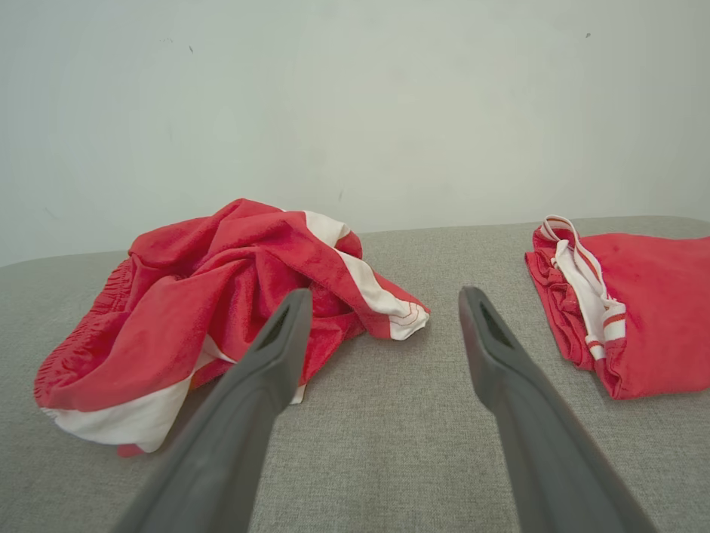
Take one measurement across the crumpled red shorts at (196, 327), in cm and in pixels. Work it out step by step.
Actual size ≈ 21.0 cm
Opposite edges: (34, 386), (369, 265)
Size in the image = √((369 - 34)² + (386 - 265)²) = 356 px
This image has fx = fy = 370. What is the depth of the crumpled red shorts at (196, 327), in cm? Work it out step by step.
Depth = focal length · actual size / size in the image = 370 · 21.0 / 356 = 21.8 cm
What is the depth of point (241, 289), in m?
0.224
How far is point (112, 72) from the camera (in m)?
0.562
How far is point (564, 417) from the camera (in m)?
0.071
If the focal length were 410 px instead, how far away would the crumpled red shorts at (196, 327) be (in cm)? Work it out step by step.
Depth = focal length · actual size / size in the image = 410 · 21.0 / 356 = 24.2 cm
